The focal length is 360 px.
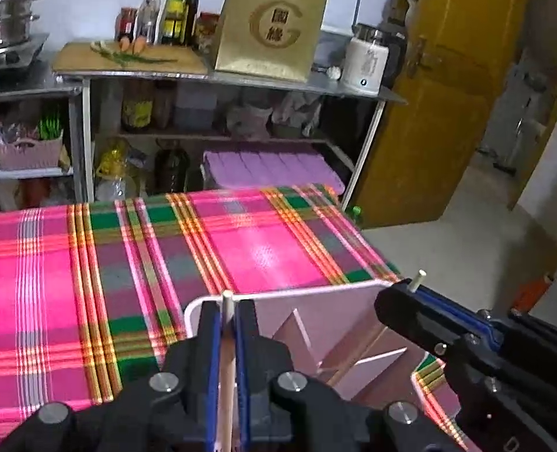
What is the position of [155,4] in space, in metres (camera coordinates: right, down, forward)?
(-0.422, -0.813, 1.072)

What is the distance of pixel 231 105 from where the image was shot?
4.620 feet

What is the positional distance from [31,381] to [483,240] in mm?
2428

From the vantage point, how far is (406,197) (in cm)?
177.2

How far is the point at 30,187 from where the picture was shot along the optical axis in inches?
41.38

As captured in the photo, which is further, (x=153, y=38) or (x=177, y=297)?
(x=153, y=38)

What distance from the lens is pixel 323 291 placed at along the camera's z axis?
0.227m

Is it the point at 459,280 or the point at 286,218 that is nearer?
the point at 286,218

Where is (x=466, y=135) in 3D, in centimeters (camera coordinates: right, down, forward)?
(103.5, -47.3, 171.5)

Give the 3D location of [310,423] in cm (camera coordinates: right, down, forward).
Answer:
(0.8, 4.0, 6.6)

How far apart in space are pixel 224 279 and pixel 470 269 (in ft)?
5.948

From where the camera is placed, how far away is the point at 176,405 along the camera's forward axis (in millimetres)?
73

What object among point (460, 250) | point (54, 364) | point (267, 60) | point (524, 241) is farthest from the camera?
point (524, 241)

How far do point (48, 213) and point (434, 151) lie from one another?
5.556 ft

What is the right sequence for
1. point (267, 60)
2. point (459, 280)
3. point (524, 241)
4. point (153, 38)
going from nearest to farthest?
point (267, 60) < point (153, 38) < point (459, 280) < point (524, 241)

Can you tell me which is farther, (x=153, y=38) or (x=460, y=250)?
(x=460, y=250)

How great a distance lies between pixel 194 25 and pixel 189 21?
28 millimetres

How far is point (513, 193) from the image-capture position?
2.739 m

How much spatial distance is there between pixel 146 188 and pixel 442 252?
1540mm

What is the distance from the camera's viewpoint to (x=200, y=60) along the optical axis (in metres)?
1.003

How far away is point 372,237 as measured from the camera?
1.759m

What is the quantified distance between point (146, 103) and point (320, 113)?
80.2 centimetres

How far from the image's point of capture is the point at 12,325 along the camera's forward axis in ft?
0.878
